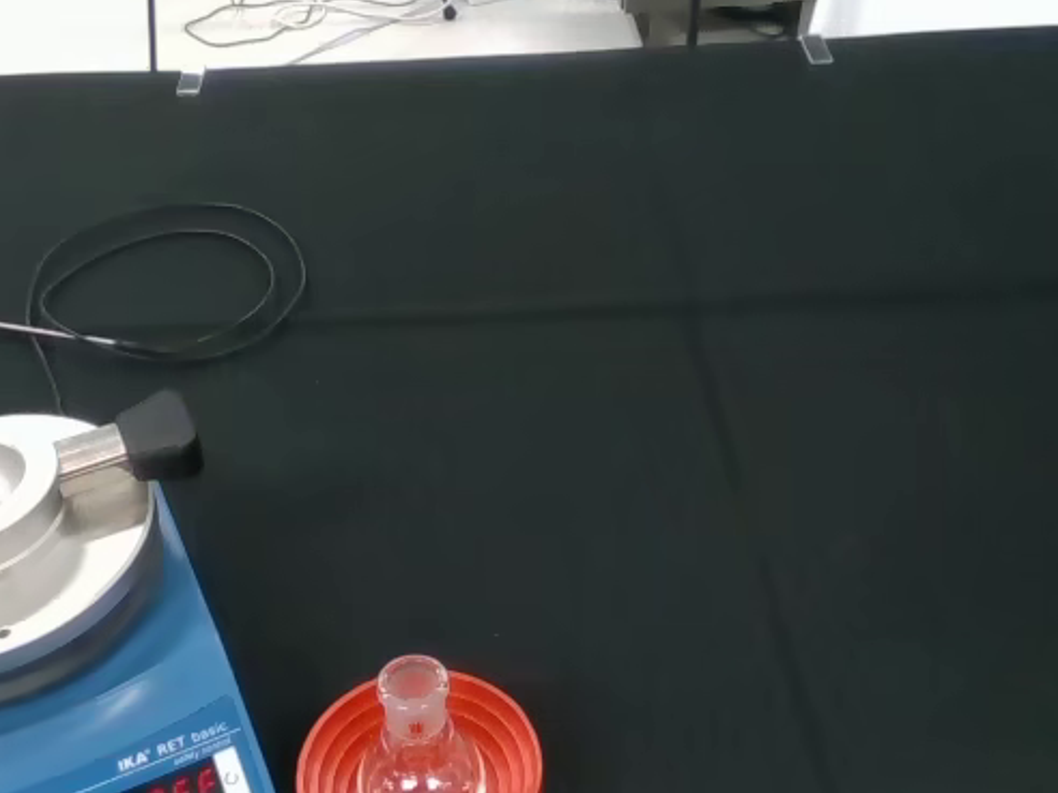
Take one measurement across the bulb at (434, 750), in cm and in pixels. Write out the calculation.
Actual size ~ 4.2 cm
Edges: (368, 750), (476, 750)
Apparent size = 476 - 368 = 108 px
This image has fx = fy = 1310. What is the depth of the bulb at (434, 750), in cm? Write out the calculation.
Distance = focal length * actual size / apparent size = 1310 * 4.2 / 108 = 50.9 cm
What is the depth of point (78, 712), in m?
0.515
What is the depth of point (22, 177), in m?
0.923
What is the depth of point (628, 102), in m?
0.994
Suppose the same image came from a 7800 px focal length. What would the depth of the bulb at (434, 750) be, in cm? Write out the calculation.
Distance = focal length * actual size / apparent size = 7800 * 4.2 / 108 = 303.3 cm
